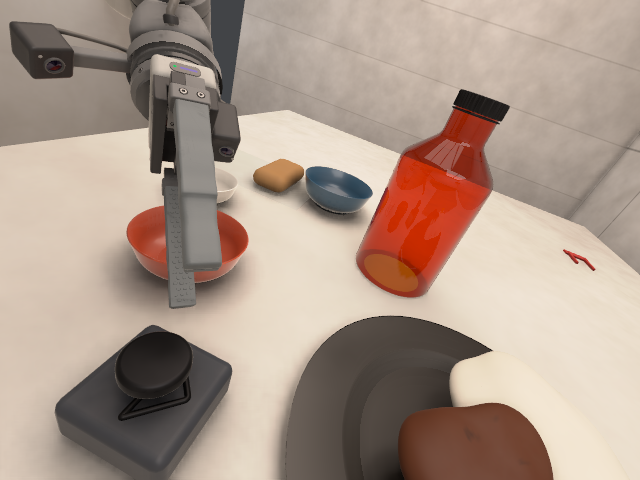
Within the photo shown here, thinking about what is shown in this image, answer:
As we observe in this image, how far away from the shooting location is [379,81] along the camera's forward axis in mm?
1729

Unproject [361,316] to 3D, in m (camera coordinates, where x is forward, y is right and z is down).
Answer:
(0.428, 0.058, 0.107)

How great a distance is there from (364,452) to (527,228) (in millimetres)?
1059

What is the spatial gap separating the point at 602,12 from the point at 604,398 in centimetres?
174.9

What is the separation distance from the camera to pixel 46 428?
224 millimetres

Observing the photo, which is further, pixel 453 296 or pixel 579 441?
pixel 453 296

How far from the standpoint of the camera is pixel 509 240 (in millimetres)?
890

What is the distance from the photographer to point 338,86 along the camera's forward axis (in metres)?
1.805

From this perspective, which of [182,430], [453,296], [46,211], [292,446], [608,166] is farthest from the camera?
[608,166]

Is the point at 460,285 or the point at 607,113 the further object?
the point at 607,113

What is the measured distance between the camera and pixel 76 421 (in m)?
0.202

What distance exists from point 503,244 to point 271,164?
0.664 meters

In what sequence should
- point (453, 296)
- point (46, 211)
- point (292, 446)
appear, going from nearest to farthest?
point (292, 446)
point (46, 211)
point (453, 296)

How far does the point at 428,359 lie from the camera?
384 mm

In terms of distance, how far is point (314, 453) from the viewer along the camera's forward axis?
9.80 inches

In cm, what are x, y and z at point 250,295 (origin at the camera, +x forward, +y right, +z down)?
(39.7, -9.1, 7.2)

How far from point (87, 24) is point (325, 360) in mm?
2164

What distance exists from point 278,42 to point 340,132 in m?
0.814

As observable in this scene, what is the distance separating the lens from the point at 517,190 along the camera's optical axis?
1.744 meters

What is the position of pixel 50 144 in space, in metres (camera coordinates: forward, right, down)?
(0.562, -0.496, -0.176)

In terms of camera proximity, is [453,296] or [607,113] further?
[607,113]

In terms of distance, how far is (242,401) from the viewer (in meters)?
0.283

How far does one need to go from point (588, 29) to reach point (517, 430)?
191.2cm
